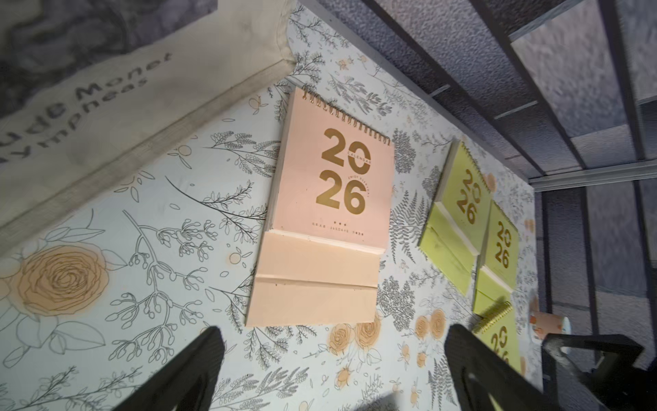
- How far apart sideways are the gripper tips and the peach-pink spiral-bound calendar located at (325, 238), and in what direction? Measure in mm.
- left by 7 mm
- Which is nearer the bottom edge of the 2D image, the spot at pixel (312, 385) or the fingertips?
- the spot at pixel (312, 385)
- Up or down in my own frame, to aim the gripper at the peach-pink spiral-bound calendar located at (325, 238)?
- down
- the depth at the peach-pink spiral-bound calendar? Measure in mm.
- 237 mm
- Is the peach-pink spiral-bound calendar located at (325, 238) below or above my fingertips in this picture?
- above
